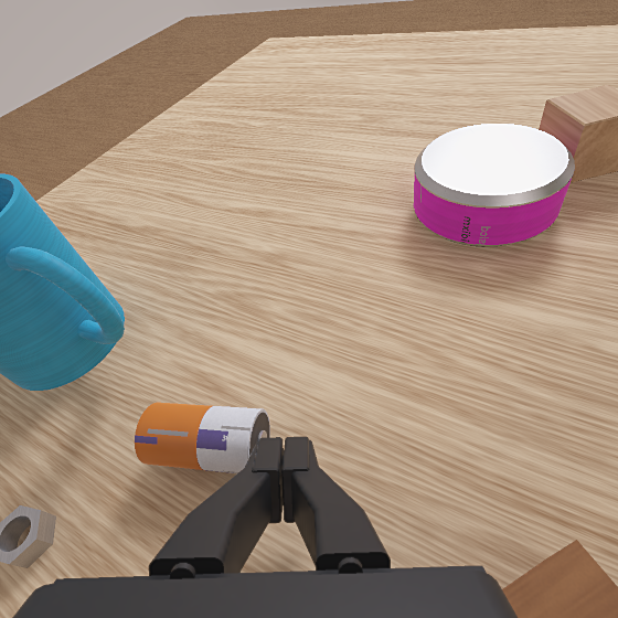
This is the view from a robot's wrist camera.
the battery at <200, 436> compared to the can at <491, 183>, nearer - the battery
farther from camera (the nut at <34, 541> vs the block at <586, 129>) - the block
the mug at <40, 308> distance from viewpoint - 18.7 cm
lens-to-point at <172, 252> distance - 27.9 cm
straight-line distance the block at <586, 129> to the point at <423, 85> - 20.1 cm
the point at <21, 456> camera range - 19.2 cm
depth at the point at <423, 85> - 38.4 cm
